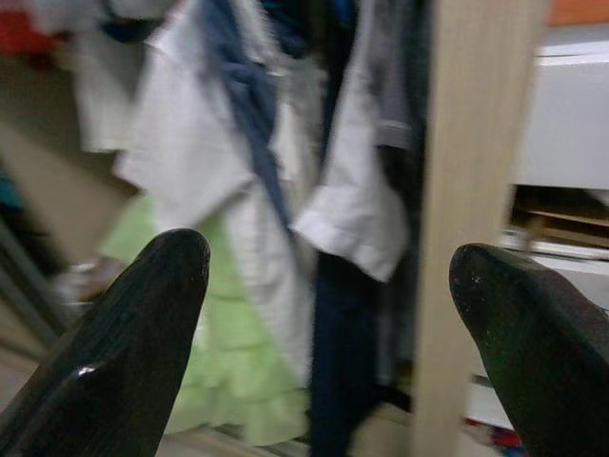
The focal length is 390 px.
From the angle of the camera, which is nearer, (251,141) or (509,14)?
(509,14)

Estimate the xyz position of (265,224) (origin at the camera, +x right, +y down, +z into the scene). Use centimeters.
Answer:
(-4.9, -0.4, 45.8)

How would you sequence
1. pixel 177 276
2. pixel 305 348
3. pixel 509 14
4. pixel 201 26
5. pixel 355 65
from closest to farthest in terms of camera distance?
pixel 177 276
pixel 509 14
pixel 355 65
pixel 201 26
pixel 305 348

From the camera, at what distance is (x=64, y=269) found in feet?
2.863

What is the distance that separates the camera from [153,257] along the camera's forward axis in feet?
0.265

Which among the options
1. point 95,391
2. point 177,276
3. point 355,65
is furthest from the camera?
point 355,65

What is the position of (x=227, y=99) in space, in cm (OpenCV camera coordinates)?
(-8.4, -13.6, 41.4)

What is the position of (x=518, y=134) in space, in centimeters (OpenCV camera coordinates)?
(11.3, -5.0, 20.9)

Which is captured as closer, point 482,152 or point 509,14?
point 509,14

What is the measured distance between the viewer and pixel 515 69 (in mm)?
191

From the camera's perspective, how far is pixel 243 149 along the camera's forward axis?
1.410ft

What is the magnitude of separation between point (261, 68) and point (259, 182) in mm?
125

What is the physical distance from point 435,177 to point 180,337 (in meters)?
0.194

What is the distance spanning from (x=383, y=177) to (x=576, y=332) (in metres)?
0.297

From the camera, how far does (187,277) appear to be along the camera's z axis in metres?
0.086

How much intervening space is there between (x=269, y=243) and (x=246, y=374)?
7.99 inches

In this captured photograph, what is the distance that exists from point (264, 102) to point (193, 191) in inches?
5.01

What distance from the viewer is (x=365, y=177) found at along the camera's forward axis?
33.9 cm

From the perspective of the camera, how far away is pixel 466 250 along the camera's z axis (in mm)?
97

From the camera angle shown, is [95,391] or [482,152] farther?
[482,152]

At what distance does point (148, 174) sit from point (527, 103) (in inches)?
14.30

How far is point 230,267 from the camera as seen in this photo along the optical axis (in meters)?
0.475

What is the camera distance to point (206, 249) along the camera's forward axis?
4.12 inches
